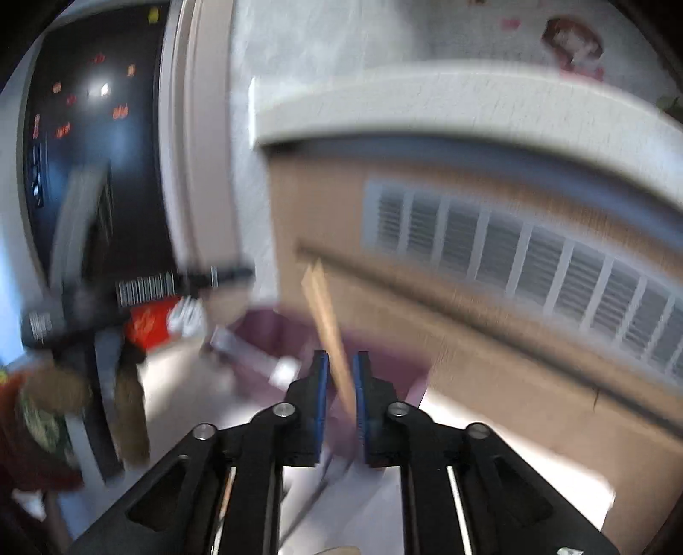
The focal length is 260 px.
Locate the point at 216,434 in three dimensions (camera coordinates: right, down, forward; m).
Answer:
(-0.036, 0.042, 0.062)

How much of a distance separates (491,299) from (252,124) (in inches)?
15.42

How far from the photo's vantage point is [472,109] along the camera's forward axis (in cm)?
14.7

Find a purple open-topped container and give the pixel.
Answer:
[272, 337]

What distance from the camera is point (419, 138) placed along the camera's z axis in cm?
21.4

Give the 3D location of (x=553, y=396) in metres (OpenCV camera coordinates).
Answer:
(0.229, 0.114, 0.195)

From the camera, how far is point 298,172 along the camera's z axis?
35.3 cm

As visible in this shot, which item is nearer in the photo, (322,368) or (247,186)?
(322,368)

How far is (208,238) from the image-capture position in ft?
1.147

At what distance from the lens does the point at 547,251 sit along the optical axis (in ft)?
0.549

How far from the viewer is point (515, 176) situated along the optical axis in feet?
0.544

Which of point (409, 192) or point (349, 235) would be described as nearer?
point (409, 192)

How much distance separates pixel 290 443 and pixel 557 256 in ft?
0.749

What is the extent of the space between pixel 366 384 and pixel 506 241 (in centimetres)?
18.5

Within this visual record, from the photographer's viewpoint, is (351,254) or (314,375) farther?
(351,254)

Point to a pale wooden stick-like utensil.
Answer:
(328, 329)

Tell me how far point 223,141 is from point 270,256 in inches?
8.48

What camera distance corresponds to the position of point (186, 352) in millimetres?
333

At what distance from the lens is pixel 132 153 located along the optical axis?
3.511 ft
